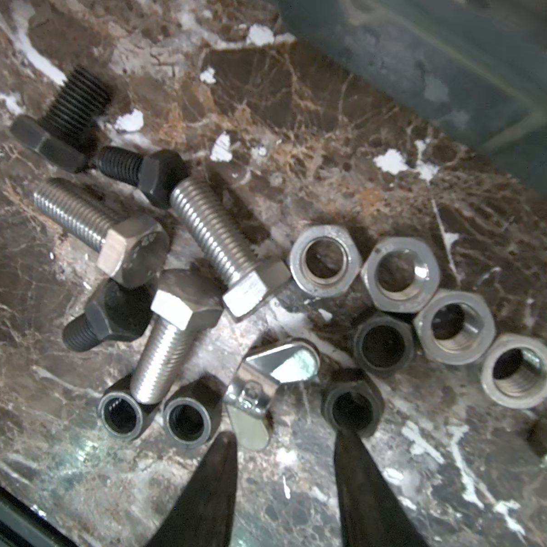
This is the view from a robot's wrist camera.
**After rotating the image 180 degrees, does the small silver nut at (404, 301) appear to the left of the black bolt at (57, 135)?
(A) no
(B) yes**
B

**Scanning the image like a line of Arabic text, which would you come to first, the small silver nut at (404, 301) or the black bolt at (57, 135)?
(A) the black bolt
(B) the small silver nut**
B

